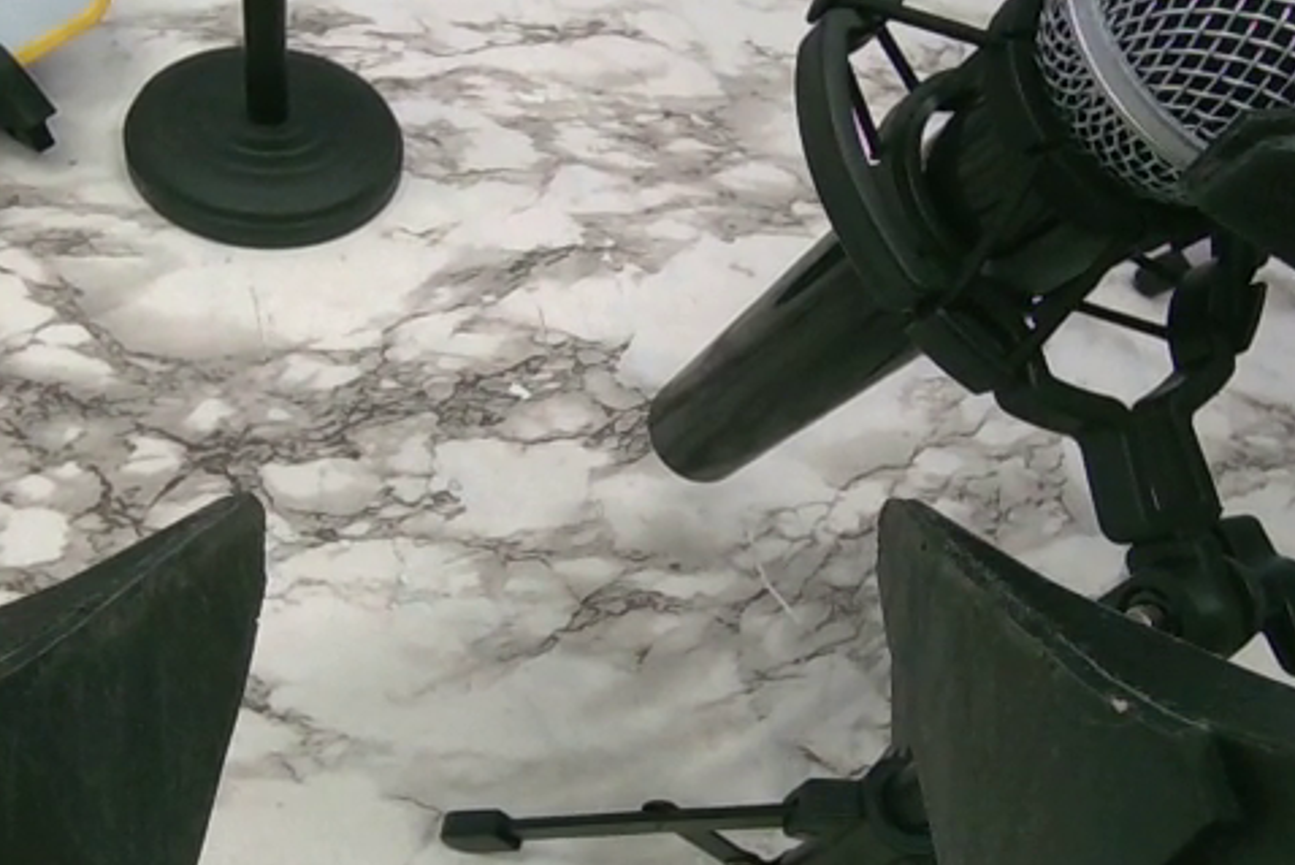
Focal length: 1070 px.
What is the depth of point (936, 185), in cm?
17.7
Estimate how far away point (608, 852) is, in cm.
31.3
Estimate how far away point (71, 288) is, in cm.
38.8
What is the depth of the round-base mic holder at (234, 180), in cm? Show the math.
Actual span ~ 11.0 cm
Edges: (124, 136), (402, 161)
Span in pixels = sqrt((402 - 124)**2 + (161 - 136)**2) = 279 px
Depth = focal length * actual span / span in pixels = 1070 * 11.0 / 279 = 42.2 cm
